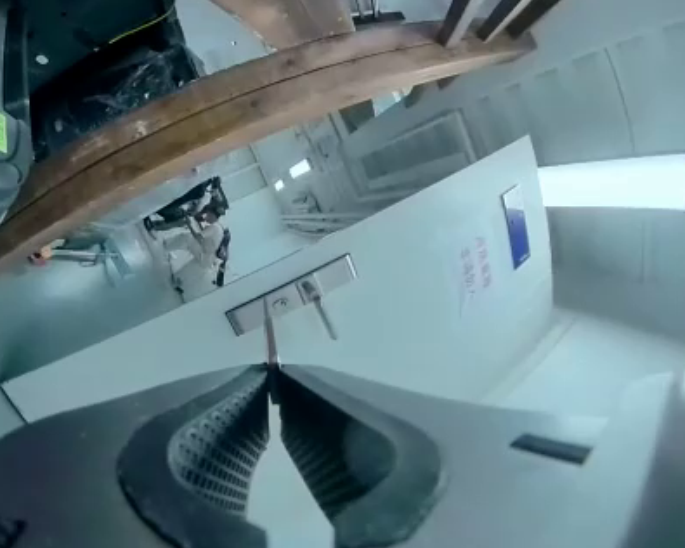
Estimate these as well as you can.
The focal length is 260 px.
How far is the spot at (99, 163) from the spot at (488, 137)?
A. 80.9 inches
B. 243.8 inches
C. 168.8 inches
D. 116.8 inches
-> A
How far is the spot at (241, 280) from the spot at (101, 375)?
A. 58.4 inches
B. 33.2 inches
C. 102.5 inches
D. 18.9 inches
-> D
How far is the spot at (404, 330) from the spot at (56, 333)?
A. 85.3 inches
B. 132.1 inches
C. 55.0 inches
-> C
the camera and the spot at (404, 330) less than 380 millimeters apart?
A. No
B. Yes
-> A
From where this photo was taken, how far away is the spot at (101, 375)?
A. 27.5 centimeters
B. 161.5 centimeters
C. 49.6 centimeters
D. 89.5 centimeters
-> C
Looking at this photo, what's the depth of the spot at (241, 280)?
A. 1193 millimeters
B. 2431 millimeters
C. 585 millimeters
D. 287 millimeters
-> C
